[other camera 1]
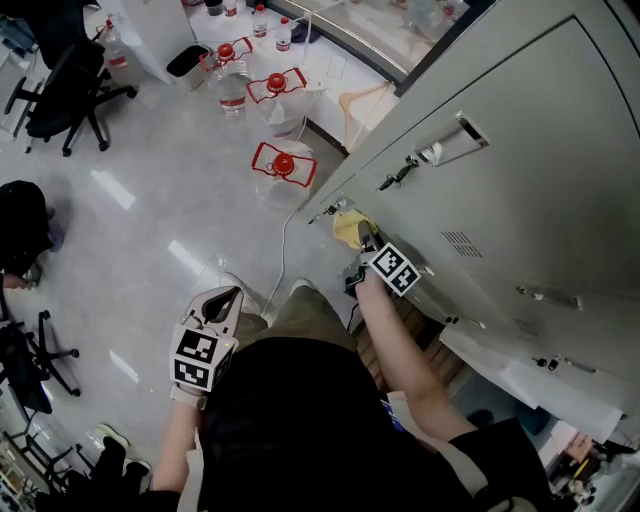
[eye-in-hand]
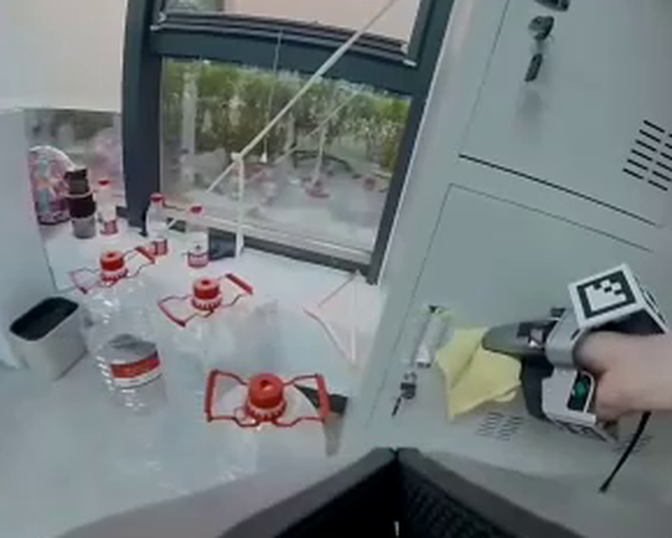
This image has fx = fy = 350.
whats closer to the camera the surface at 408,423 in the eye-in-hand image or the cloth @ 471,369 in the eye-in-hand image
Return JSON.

{"result": "cloth @ 471,369 in the eye-in-hand image"}

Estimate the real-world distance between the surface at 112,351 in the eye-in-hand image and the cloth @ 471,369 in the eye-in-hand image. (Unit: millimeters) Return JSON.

{"result_mm": 970}

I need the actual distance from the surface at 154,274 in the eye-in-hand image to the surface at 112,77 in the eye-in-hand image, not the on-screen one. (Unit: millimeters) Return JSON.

{"result_mm": 803}

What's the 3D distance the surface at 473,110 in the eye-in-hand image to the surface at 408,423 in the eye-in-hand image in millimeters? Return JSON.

{"result_mm": 466}

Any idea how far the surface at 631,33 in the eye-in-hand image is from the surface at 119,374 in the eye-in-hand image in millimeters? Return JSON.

{"result_mm": 1253}

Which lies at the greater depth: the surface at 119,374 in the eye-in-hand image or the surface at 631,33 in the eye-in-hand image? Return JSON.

{"result": "surface at 119,374 in the eye-in-hand image"}

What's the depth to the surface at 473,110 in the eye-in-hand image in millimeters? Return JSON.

{"result_mm": 306}

